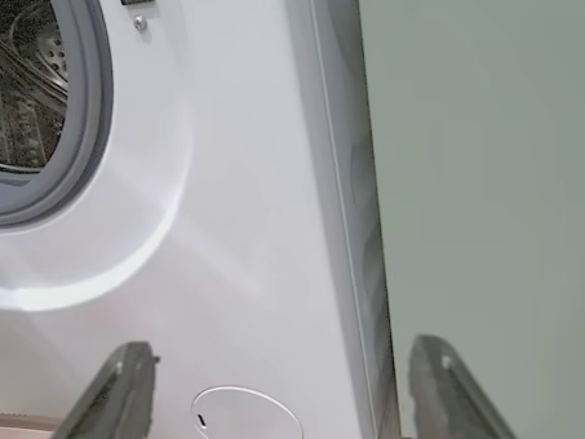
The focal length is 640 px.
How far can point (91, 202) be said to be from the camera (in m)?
0.515

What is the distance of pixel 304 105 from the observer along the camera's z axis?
41.3 centimetres

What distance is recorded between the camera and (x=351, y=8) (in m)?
0.396

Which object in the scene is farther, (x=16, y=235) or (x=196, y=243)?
(x=16, y=235)

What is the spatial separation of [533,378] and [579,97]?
0.781 feet

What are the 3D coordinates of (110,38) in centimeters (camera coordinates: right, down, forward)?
(-12.3, -12.3, 43.5)

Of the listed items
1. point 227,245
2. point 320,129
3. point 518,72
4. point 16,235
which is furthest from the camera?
point 16,235

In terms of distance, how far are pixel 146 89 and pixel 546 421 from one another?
1.371 ft

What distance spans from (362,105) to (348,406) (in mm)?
278

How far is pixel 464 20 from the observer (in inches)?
14.45

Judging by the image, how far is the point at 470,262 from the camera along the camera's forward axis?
458mm

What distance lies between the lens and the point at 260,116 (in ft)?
1.376

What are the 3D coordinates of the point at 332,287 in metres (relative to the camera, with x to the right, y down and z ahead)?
(0.031, 0.053, 0.491)

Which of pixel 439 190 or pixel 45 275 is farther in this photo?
pixel 45 275

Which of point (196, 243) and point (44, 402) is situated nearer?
point (196, 243)

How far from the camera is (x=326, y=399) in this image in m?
0.569

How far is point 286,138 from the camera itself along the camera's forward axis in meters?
0.425

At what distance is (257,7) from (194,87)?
7.1 cm

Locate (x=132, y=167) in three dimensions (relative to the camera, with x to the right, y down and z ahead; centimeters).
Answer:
(-12.2, -4.0, 48.5)

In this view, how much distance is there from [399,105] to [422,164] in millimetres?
44

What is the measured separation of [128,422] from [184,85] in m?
0.361

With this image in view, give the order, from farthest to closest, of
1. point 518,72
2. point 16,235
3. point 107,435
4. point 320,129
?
point 16,235, point 320,129, point 518,72, point 107,435

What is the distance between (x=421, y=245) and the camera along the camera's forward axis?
0.458 metres
